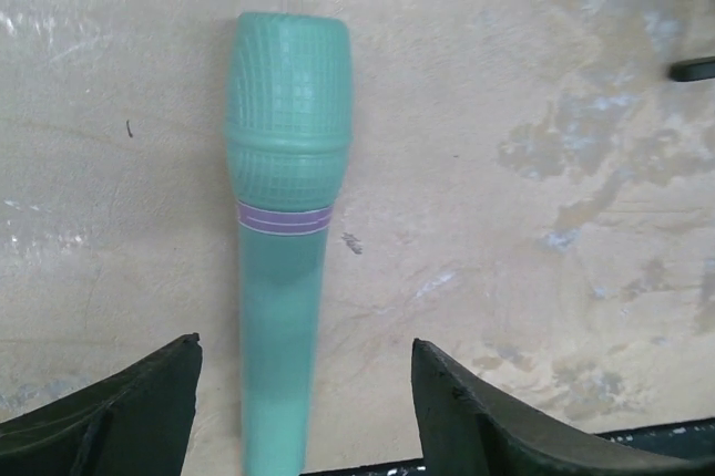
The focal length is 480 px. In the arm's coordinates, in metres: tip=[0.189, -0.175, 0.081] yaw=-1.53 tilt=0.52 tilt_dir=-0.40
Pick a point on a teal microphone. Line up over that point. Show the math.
Teal microphone: at (282, 255)
Where the gripper would land: (286, 296)
Offset right in the picture ≈ -0.002 m
Offset up in the picture ≈ 0.018 m
Picture right, in the arm's axes = (cos(yaw), sin(yaw)) = (cos(-1.53), sin(-1.53)) = (0.041, -0.999)
Picture up, in the arm's axes = (-sin(yaw), cos(yaw)) = (0.999, 0.041)
Move = offset right · picture right + offset up · picture up = -0.002 · (0.041, -0.999) + 0.018 · (0.999, 0.041) = (0.018, 0.003) m
Target = tip + move = (0.189, -0.175) + (0.018, 0.003) = (0.207, -0.172) m
Length of the move = √(0.018² + 0.003²) = 0.018 m
Lined up before moving (within 0.02 m)? 0.018 < 0.02, so yes
